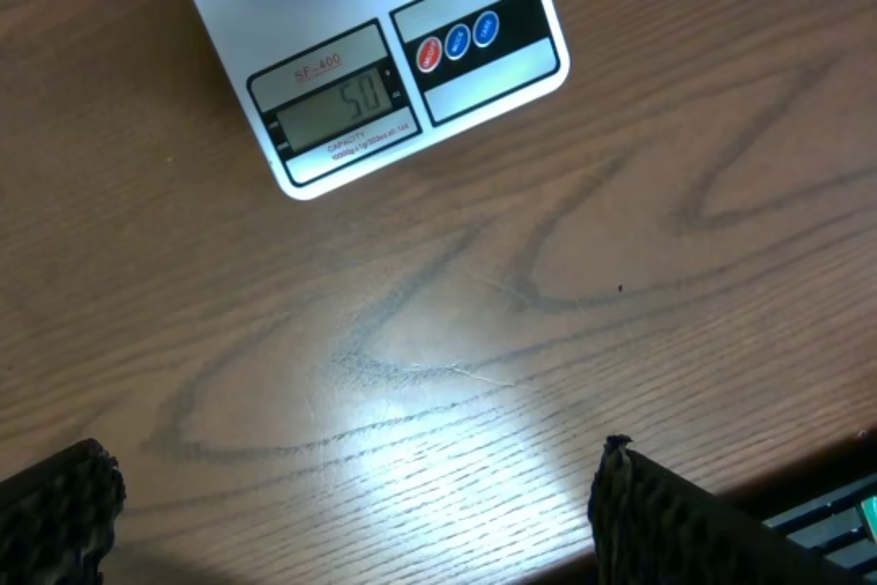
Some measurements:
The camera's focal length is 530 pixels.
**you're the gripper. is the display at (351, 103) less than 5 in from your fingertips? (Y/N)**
N.

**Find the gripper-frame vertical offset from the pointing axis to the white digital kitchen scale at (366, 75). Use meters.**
Up 0.055 m.

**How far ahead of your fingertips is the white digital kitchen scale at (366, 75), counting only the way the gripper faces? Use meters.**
0.195 m.

